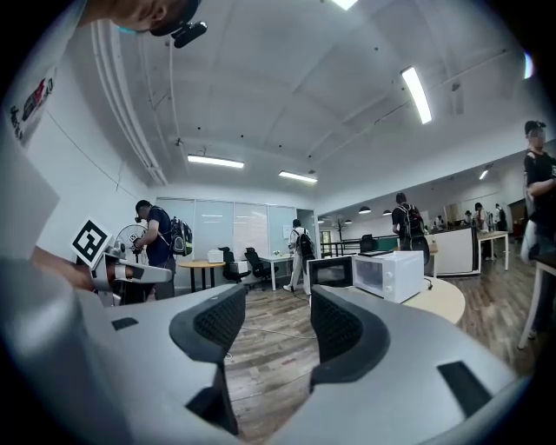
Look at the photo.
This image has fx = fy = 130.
Can you see a white microwave? Format: JSON -> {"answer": true}
depth from camera for point (193,175)
(in metres) A rough figure will do. Format: JSON -> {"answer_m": 3.5}
